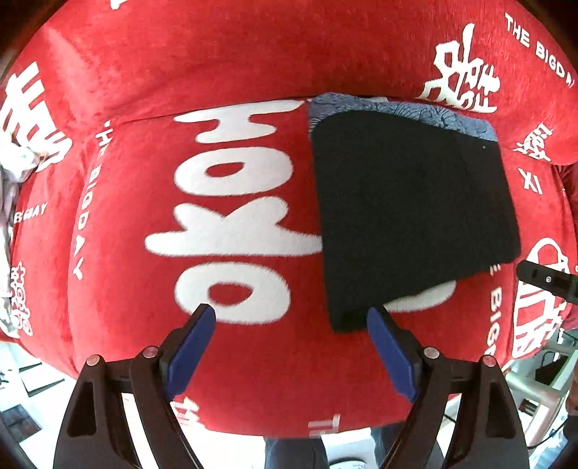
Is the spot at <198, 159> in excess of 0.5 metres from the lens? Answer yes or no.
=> no
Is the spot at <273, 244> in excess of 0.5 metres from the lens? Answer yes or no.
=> no
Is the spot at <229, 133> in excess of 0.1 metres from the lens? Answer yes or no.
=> yes
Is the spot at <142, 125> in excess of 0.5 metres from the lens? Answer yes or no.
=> no
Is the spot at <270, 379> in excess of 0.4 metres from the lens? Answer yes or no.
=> no
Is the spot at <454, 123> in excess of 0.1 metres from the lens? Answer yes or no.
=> yes
